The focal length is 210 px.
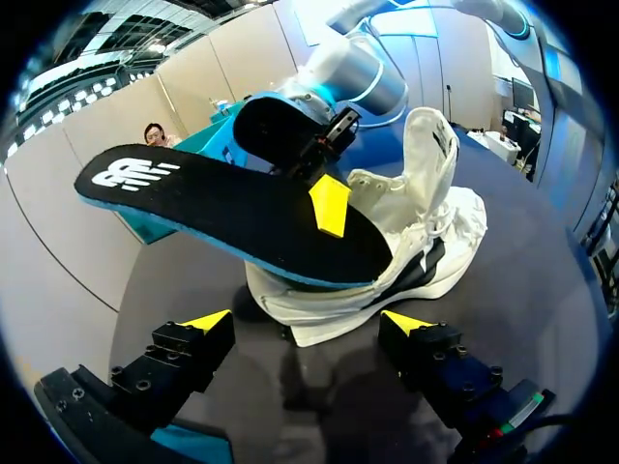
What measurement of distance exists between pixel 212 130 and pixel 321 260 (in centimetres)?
69.5

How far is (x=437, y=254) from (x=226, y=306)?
0.257 meters

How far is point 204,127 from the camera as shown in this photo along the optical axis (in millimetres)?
2110

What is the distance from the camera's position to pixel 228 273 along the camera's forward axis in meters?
0.290

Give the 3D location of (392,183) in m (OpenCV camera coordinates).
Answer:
(0.075, -0.048, 0.166)

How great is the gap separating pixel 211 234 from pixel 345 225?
3.86 inches

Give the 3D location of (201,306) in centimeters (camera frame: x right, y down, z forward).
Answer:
(-15.5, 10.2, 25.9)

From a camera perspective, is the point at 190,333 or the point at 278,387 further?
the point at 278,387

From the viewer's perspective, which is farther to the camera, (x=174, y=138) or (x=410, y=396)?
(x=174, y=138)

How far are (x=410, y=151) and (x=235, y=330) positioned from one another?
0.270 metres

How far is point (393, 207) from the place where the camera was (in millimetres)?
178

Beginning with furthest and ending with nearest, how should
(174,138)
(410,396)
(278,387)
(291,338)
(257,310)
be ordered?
1. (174,138)
2. (257,310)
3. (291,338)
4. (278,387)
5. (410,396)

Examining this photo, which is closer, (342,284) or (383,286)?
(342,284)

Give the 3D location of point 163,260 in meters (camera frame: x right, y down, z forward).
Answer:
(-0.310, 0.051, 0.362)

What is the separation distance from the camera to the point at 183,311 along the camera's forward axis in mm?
260

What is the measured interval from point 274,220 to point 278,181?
0.126 feet

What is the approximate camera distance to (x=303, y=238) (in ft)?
0.377

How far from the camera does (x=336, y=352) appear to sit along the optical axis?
0.181m

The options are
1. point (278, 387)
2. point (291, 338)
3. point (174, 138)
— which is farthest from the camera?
point (174, 138)

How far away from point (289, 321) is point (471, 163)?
0.455m

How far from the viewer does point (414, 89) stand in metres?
1.539

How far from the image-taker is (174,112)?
1.890 metres

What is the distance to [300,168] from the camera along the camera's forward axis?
189 millimetres
